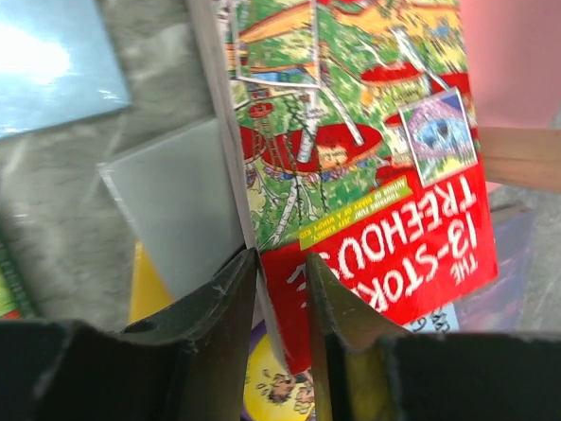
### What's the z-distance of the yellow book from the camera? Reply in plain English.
It's roughly 7.0 in from the lens.

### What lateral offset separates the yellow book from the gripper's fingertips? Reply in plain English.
That's 2.5 in to the left.

